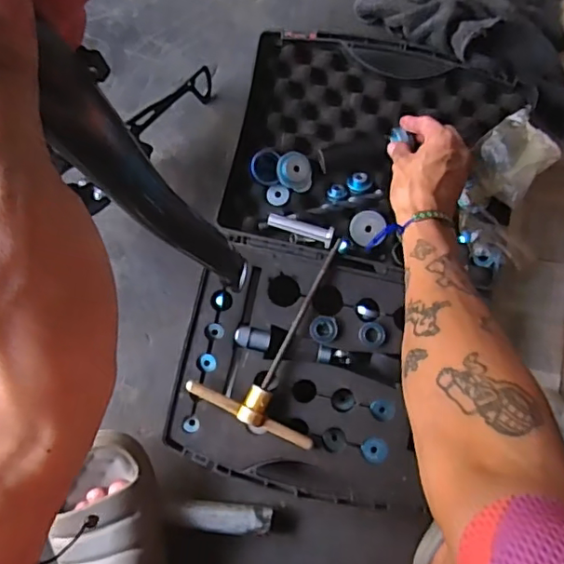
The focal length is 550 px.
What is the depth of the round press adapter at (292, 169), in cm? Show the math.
Edges: (296, 151), (296, 192)
Actual size ~ 4.9 cm
Size in pixels = 192 - 151 = 41 px
Depth = focal length * actual size / size in pixels = 550 * 4.9 / 41 = 65.7 cm
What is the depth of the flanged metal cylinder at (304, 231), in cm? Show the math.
Edges: (268, 214), (332, 239)
Actual size ~ 8.1 cm
Size in pixels = sqrt((332 - 268)**2 + (239 - 214)**2) = 69 px
Depth = focal length * actual size / size in pixels = 550 * 8.1 / 69 = 64.6 cm
